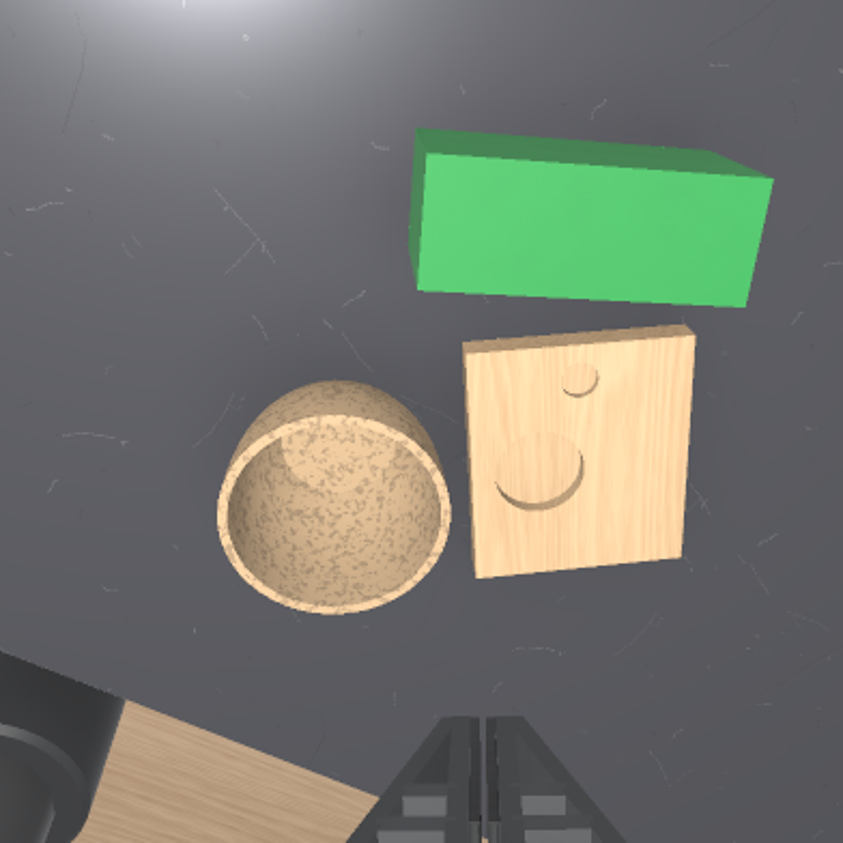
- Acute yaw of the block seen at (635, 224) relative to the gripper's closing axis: 6 deg
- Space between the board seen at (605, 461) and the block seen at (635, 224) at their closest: 1.0 inches
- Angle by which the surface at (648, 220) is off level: 0 deg
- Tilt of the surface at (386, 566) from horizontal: 86 deg
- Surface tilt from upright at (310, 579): 3 deg
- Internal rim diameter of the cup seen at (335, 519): 2.9 inches
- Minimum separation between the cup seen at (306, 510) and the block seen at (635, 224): 1.8 inches
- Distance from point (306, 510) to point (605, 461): 4.9 inches
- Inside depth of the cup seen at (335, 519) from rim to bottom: 2.3 inches
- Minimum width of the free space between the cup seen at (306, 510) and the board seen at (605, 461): 0.7 inches
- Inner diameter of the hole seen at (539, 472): 1.5 inches
